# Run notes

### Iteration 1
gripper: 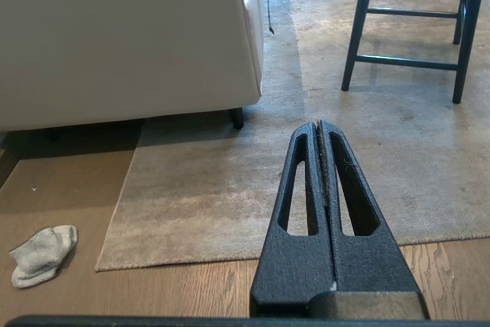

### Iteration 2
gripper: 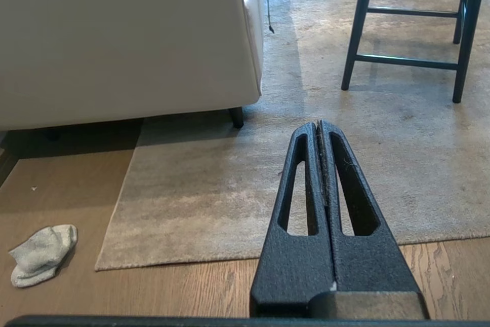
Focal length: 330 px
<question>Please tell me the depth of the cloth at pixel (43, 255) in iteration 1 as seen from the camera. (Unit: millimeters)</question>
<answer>785 mm</answer>
